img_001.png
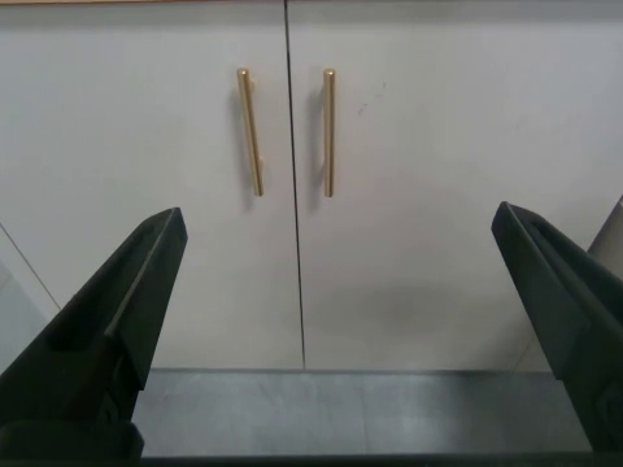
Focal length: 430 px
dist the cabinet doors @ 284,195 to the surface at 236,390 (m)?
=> 0.510 meters
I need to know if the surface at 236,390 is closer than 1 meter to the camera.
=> yes
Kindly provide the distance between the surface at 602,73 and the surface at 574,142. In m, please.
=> 0.073 meters
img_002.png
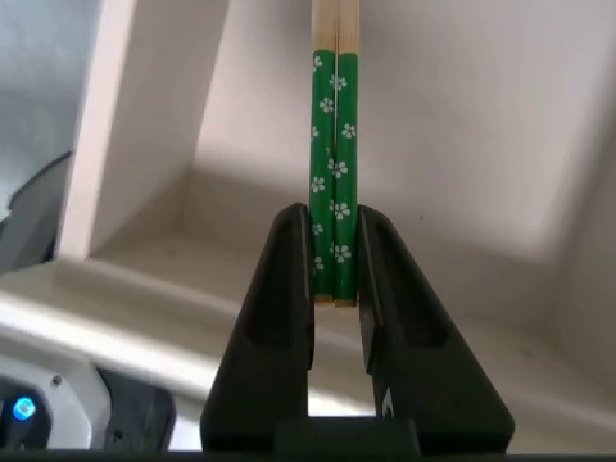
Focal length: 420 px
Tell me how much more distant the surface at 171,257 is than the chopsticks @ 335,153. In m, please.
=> 0.161 meters
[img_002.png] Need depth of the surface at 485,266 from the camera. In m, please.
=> 0.348 meters
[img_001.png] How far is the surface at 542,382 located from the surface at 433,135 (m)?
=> 0.666 meters
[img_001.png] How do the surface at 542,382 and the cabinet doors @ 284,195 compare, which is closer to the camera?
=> the cabinet doors @ 284,195
